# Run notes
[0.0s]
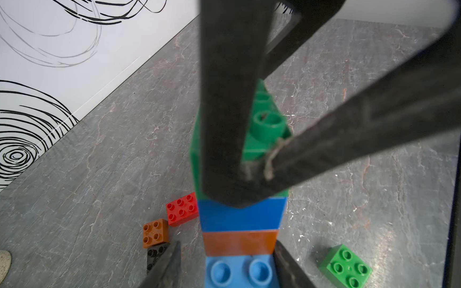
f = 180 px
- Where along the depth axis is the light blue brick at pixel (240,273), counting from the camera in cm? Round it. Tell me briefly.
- The light blue brick at pixel (240,273) sits about 8 cm away.
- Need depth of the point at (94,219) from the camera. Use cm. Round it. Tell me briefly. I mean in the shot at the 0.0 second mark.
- Maybe 31 cm.
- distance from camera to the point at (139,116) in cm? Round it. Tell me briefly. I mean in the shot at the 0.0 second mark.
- About 43 cm from the camera.
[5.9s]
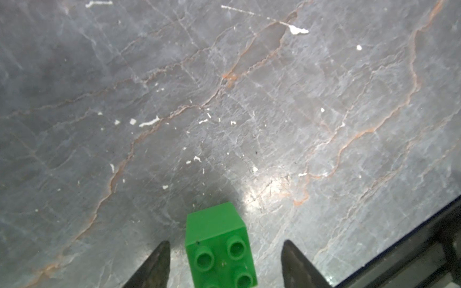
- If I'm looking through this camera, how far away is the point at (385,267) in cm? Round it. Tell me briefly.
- The camera is 16 cm from the point at (385,267).
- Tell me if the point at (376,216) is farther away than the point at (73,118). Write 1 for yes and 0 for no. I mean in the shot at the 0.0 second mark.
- 0
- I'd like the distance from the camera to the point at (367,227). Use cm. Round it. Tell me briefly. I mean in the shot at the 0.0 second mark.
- Estimated at 24 cm.
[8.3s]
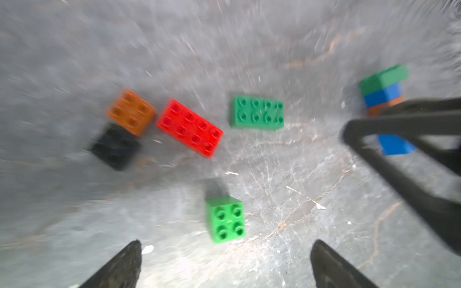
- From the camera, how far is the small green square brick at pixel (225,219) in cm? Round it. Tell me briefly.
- Its depth is about 16 cm.
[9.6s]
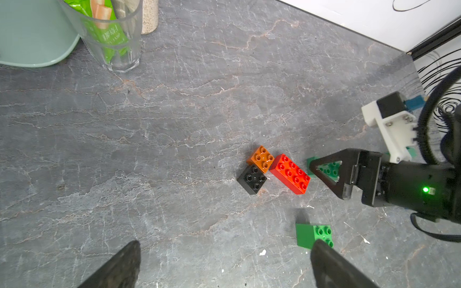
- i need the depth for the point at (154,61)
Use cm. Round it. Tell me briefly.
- Its depth is about 29 cm.
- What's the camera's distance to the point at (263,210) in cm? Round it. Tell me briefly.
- That's 28 cm.
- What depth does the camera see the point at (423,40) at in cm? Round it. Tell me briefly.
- It's roughly 63 cm from the lens.
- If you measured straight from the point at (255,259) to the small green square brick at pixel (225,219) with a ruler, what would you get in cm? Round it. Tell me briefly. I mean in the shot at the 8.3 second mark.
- That's roughly 9 cm.
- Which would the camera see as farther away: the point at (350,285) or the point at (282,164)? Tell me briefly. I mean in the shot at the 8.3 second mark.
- My answer is the point at (282,164).
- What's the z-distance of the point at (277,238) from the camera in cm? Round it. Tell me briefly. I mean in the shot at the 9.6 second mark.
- It's 28 cm away.
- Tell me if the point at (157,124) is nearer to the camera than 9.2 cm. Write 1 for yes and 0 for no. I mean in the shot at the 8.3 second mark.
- 0
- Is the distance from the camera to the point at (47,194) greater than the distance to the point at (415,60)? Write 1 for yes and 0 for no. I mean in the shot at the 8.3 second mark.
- 0
